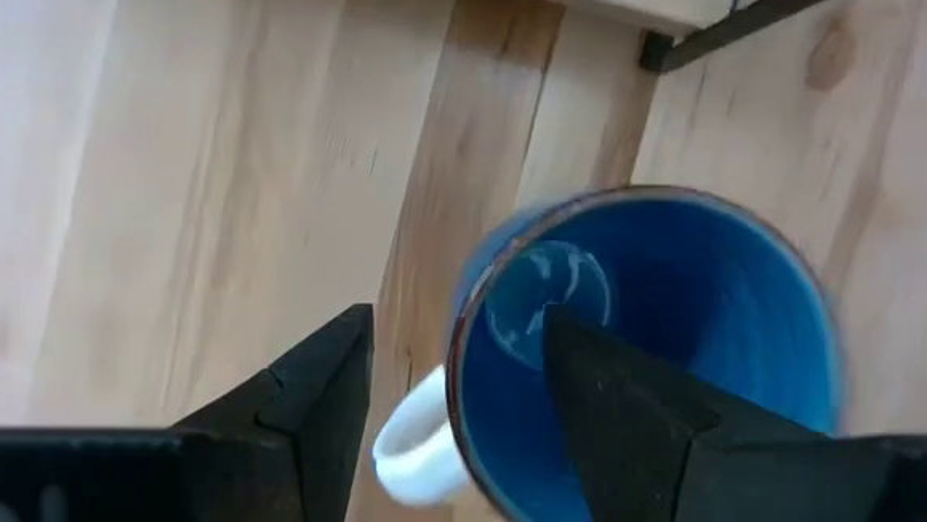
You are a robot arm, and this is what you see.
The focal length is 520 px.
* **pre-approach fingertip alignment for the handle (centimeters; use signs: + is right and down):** -1.0, 4.9
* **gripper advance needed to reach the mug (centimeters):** 4.6
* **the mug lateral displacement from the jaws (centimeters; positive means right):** 6.8
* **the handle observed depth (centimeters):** 13.8
